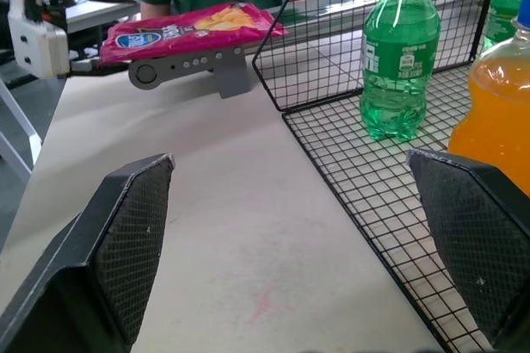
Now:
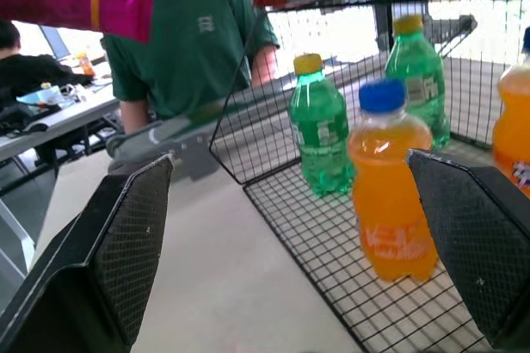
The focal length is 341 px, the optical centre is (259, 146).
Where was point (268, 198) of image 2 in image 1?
[313, 132]
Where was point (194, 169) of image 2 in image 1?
[226, 85]
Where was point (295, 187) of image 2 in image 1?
[345, 124]
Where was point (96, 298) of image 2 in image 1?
on the gripper
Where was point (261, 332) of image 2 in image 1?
[303, 286]
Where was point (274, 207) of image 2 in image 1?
[319, 143]
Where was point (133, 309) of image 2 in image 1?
on the gripper
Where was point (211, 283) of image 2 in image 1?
[242, 218]
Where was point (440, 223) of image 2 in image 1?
on the gripper
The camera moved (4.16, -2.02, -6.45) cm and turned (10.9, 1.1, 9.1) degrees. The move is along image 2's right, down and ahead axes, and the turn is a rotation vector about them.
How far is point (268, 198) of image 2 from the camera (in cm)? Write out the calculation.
Same point in image 1: (313, 132)
Lens distortion: small
Without the rotation = (313, 132) rotated by (-10.9, -1.1, -9.1) degrees = (309, 189)
Shift in x = 309 - 268 = 41 px
Pixels from centre = 309 - 259 = 50 px
Depth = (focal length * move right - pixels from centre * move ahead) / shift = (341 * 4.16 - 50 * (-6.45)) / 41 = (1418.56 - (-322.5)) / 41 = 1741.06 / 41 = 42.5 cm
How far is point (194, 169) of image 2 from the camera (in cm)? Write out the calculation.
Same point in image 1: (226, 85)
Lens distortion: small
Without the rotation = (226, 85) rotated by (-10.9, -1.1, -9.1) degrees = (216, 157)
Shift in x = 216 - 194 = 22 px
Pixels from centre = 216 - 259 = -43 px
Depth = (focal length * move right - pixels from centre * move ahead) / shift = (341 * 4.16 - (-43) * (-6.45)) / 22 = (1418.56 - 277.35) / 22 = 1141.21 / 22 = 51.9 cm
